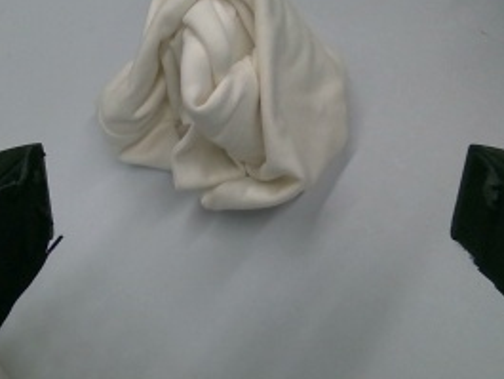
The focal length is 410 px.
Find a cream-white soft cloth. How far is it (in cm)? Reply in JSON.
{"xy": [221, 111], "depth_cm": 17.5}
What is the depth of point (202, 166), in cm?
20.6
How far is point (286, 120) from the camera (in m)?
0.190
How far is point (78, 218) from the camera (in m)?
0.225
